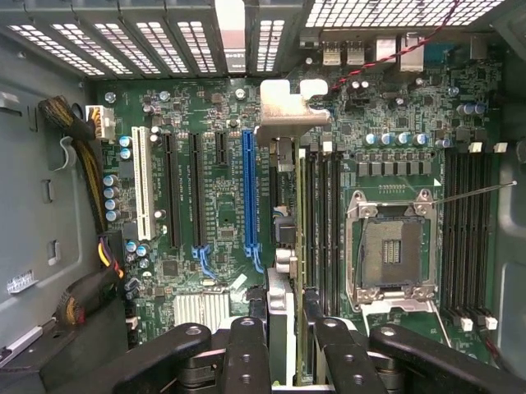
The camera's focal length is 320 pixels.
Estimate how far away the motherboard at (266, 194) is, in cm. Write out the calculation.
Physical size ≈ 31.7 cm
Opposite edges: (105, 187), (495, 206)
Size in the image = √((495 − 105)² + (206 − 187)²) = 390 px
Depth = focal length × physical size / size in the image = 320 × 31.7 / 390 = 26.0 cm
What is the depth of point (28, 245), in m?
0.178
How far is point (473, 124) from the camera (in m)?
0.260
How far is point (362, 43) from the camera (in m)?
0.235
